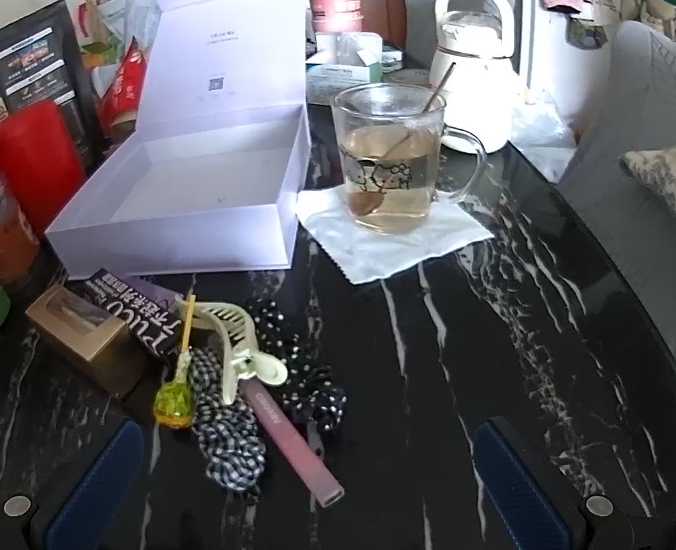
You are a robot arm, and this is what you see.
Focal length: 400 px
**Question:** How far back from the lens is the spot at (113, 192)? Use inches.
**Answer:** Roughly 15.8 in.

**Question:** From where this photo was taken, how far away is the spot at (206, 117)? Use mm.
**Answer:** 446 mm from the camera.

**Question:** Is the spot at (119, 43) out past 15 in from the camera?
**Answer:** Yes.

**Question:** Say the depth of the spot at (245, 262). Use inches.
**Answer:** I'd say 12.3 in.

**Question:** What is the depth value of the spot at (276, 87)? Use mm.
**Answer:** Close to 441 mm.

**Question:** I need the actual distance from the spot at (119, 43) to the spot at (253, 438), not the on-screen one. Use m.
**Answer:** Around 0.779 m, point to point.

